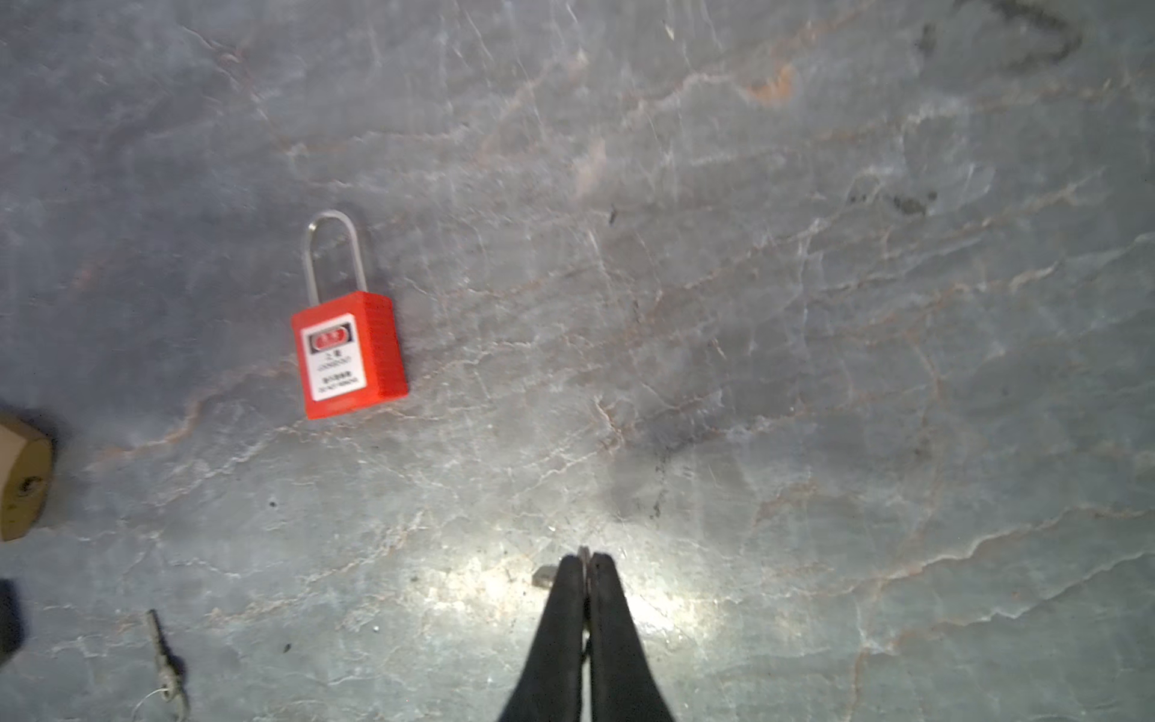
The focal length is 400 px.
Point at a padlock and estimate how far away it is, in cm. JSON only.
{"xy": [346, 329], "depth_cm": 17.4}
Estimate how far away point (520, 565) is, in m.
0.174
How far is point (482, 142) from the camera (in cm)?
18.5
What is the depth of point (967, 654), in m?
0.139
